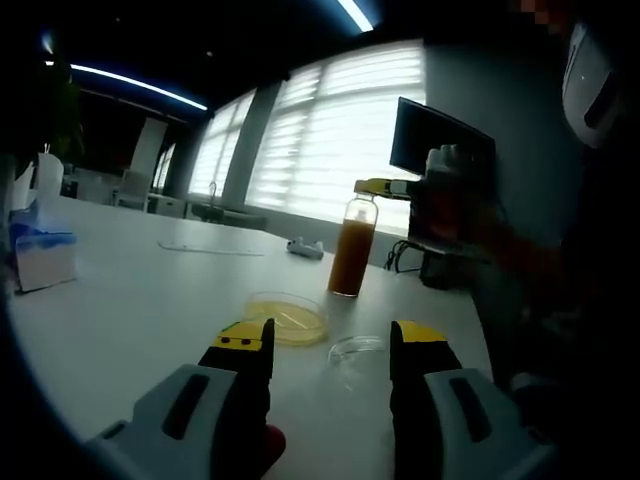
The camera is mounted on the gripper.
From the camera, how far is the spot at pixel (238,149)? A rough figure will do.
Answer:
Its depth is about 273 cm.
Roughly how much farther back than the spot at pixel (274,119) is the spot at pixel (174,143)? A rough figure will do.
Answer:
By about 166 cm.
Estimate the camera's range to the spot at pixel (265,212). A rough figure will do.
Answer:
Its depth is about 214 cm.
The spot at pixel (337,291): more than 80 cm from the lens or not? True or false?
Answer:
False.
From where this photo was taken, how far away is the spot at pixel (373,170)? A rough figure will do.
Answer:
148 cm or so.
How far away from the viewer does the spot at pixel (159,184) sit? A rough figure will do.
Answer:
Roughly 405 cm.
